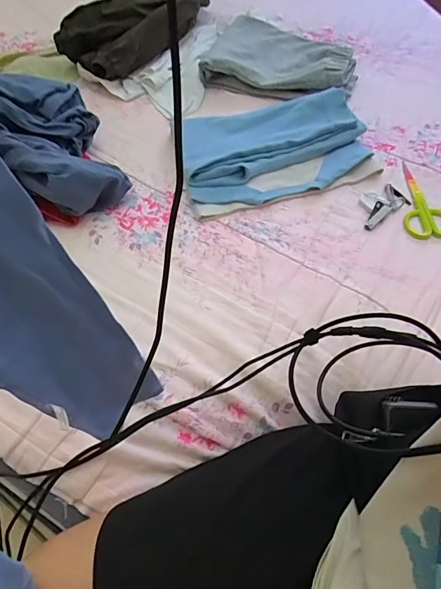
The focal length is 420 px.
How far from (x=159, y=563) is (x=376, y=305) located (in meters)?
0.42

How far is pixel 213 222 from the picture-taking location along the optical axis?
681mm

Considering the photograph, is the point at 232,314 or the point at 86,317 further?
the point at 232,314

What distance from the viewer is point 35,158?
61.9 cm

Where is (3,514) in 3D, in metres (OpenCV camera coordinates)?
(-0.312, 0.317, 0.607)

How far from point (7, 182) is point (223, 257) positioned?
0.39 m

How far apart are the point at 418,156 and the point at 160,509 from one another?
70.0 centimetres

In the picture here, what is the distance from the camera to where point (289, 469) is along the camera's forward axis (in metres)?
0.45

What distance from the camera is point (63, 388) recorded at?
391 mm

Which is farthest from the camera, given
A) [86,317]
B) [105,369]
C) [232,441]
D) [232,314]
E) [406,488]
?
[232,314]

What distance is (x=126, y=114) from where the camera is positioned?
2.705ft

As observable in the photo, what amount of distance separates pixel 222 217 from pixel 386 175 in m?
0.29

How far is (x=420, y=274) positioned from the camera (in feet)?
2.05

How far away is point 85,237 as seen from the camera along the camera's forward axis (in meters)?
0.66

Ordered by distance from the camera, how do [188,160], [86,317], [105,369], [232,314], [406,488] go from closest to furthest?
[406,488], [86,317], [105,369], [232,314], [188,160]

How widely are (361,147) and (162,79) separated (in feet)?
1.36

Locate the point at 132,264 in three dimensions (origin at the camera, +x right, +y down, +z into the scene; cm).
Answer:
(-13.3, -4.5, 63.9)

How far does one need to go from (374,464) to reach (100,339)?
1.000 feet

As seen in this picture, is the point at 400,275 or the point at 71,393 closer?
the point at 71,393

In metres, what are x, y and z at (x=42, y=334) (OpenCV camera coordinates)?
(-0.147, 0.033, 0.348)

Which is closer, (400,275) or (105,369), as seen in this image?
(105,369)

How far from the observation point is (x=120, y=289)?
0.62 m

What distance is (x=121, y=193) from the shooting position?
67.3 cm
